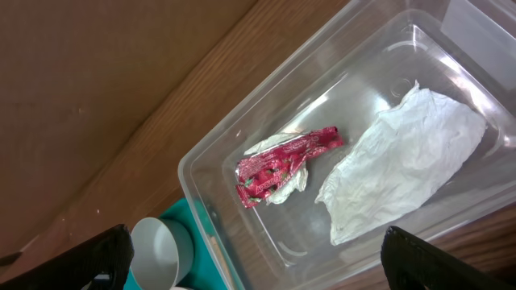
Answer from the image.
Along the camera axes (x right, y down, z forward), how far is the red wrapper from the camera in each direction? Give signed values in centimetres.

(1.3, 3.2, 31.5)

